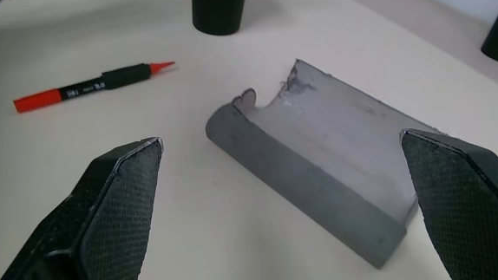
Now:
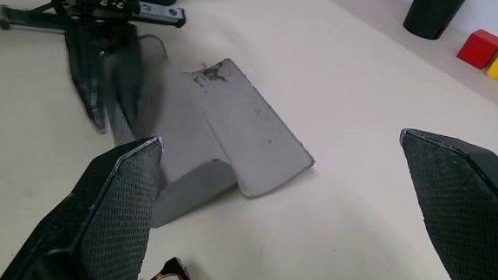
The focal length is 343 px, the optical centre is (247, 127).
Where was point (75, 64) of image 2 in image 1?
moved
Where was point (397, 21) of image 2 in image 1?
[475, 45]
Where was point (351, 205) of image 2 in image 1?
[428, 261]
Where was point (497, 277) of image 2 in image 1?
on the gripper
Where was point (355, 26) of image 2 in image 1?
[425, 51]
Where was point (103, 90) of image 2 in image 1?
moved
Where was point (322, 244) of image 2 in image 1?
out of view
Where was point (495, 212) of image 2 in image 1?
on the gripper
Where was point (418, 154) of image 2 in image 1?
on the gripper
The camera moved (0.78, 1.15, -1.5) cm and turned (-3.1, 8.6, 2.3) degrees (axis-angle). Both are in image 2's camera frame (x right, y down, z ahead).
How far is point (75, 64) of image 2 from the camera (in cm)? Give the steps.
Same point in image 1: it moved, so can't triangulate
Depth by eye ≈ 21.8 cm
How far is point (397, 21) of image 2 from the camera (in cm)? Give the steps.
Same point in image 1: (475, 45)
Lens distortion: small
With the camera's turn undone = (475, 45) rotated by (3.1, -8.6, -2.3) degrees = (406, 25)
Shift in x = 406 - 397 = 9 px, too small to triangulate
Depth by eye ≈ 56.5 cm
